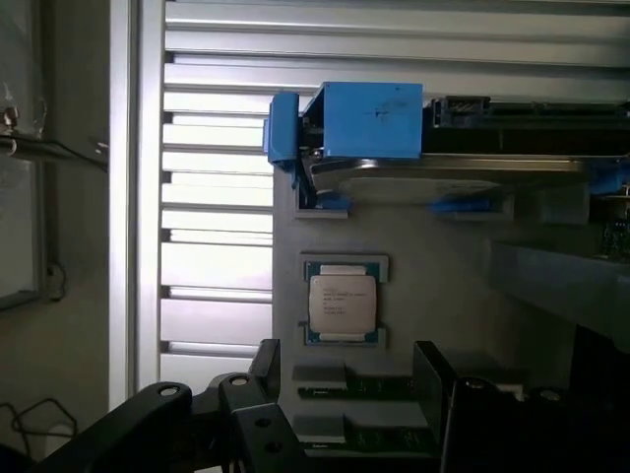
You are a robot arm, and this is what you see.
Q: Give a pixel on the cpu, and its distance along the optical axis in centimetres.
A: (342, 303), 24.7 centimetres
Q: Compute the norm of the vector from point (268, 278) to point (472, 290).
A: 13.7 centimetres
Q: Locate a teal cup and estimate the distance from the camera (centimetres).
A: teal cup not found
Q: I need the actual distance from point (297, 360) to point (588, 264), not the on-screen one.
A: 17.7 centimetres
